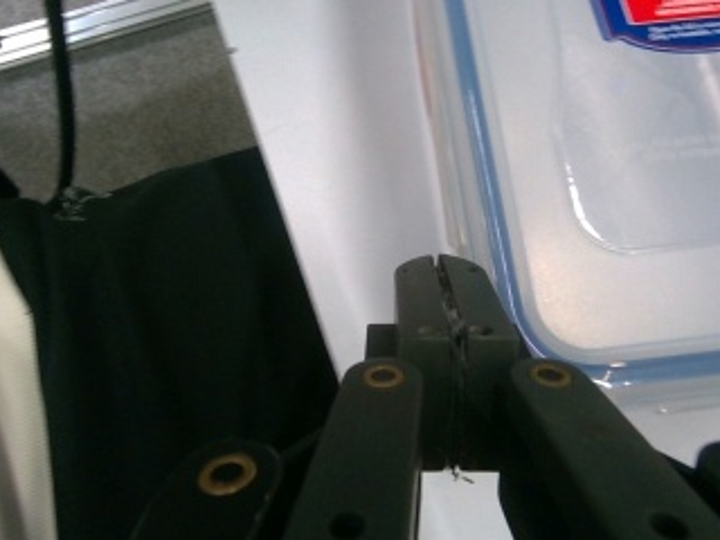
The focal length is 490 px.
- in the picture how much farther away pixel <52, 136> is than pixel <131, 329>
(Unit: m)
- ~0.627 m
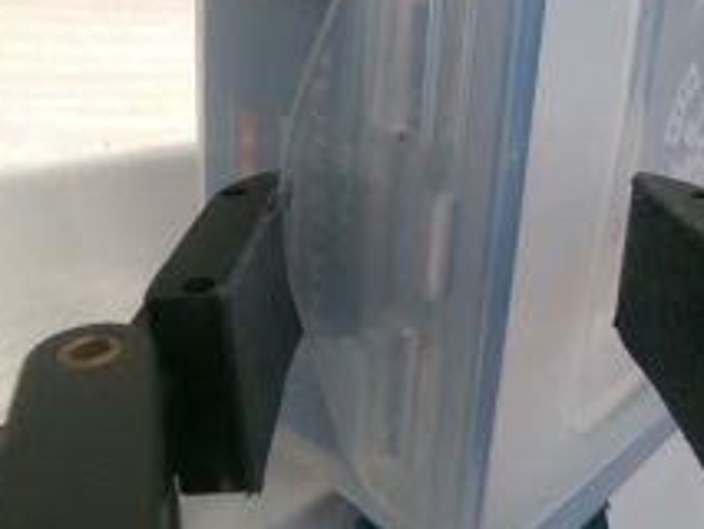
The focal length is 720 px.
- in the picture how much farther away pixel <649, 147> is than pixel <199, 348>
(Unit: m)
- ~0.058 m
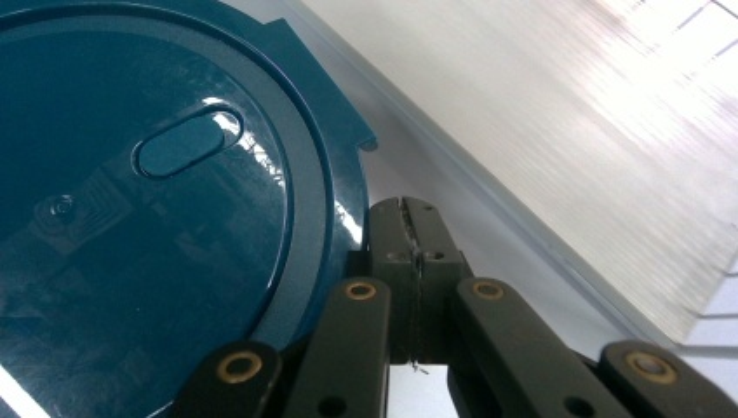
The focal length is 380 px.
- in the picture how much farther away pixel <321, 32> is than pixel <101, 169>
(Unit: m)
- ~0.102 m
